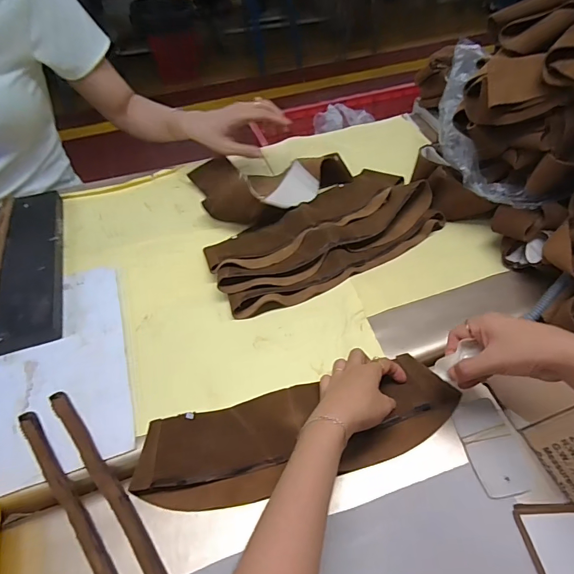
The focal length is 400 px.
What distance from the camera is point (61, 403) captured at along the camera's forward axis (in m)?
0.483

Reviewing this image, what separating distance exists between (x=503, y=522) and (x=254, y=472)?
0.823 feet

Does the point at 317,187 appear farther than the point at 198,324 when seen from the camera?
Yes

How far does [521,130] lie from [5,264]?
71.8 cm

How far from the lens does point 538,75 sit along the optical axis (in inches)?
18.81

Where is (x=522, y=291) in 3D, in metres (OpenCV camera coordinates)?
(0.320, 0.007, 0.528)

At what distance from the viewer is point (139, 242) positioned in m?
0.653

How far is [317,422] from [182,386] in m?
0.210

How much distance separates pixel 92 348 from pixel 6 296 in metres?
0.142

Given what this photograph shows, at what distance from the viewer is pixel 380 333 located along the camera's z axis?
1.694 feet

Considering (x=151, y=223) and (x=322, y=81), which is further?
(x=322, y=81)

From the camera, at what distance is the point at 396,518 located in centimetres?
37.8

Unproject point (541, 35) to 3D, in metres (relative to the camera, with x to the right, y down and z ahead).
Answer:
(0.314, -0.308, 0.499)

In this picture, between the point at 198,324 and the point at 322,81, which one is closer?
the point at 198,324

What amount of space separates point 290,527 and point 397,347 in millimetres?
278

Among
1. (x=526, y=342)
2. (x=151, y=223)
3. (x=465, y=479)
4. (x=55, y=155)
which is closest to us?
(x=526, y=342)

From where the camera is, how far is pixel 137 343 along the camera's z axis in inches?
20.90

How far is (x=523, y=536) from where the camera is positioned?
0.353 m

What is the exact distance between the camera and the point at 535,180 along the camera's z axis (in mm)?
521

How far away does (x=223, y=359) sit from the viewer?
1.681ft

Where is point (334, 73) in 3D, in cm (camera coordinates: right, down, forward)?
(31.2, -133.4, 263.8)

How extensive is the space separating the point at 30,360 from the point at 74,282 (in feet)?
0.412

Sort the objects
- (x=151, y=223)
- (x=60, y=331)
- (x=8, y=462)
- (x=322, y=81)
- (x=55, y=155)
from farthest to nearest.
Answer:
(x=322, y=81) > (x=55, y=155) > (x=151, y=223) > (x=60, y=331) > (x=8, y=462)
